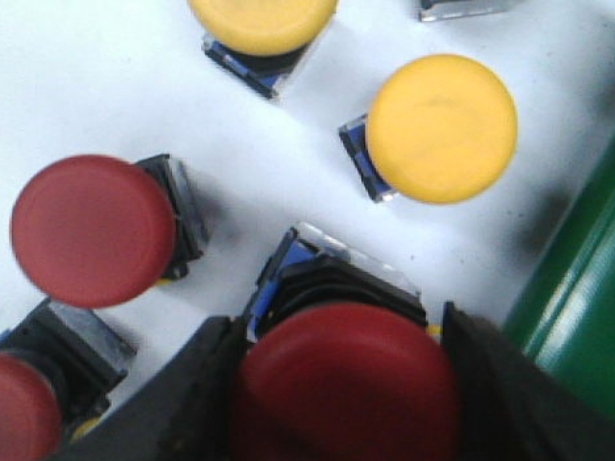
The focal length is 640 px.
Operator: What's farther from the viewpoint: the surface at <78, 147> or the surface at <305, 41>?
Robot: The more distant is the surface at <78, 147>.
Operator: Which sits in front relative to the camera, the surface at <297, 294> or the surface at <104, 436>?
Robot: Should be the surface at <104, 436>.
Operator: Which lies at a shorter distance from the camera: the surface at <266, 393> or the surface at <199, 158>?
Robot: The surface at <266, 393>.
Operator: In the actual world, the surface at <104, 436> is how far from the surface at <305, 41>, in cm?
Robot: It's about 11.0 cm.
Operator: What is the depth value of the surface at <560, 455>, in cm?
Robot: Somewhere near 7.3 cm.
